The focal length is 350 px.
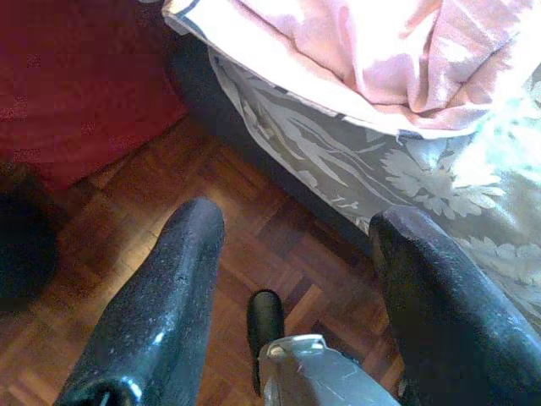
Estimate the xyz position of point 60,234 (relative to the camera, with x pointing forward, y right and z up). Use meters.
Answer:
(0.671, -0.426, -0.063)

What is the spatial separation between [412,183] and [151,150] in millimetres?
534

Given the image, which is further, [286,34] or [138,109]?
[138,109]

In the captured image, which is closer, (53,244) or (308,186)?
(308,186)

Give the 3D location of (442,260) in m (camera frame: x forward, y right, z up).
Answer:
(0.069, 0.034, -0.012)

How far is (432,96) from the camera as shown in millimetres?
267

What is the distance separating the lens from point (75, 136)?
529 millimetres

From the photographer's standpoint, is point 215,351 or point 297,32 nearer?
point 297,32

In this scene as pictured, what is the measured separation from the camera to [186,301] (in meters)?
0.062

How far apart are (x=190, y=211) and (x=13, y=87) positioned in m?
0.446

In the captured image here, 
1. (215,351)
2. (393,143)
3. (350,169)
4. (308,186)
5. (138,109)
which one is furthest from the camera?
(215,351)

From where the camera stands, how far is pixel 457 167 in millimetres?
312

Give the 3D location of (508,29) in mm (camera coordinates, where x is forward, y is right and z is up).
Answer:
(238, 164, 123)

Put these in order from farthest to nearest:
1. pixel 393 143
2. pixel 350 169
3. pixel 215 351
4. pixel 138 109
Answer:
pixel 215 351, pixel 138 109, pixel 350 169, pixel 393 143

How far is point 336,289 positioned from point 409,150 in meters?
0.423

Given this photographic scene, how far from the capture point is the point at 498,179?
1.001 feet

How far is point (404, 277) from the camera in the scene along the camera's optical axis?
3.14 inches

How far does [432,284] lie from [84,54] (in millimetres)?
488

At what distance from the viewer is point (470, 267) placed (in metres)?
0.067

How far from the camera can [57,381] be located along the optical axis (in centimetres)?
62.9

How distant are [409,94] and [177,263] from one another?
262mm

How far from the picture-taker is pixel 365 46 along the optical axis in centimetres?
27.3

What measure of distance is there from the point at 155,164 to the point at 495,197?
594mm
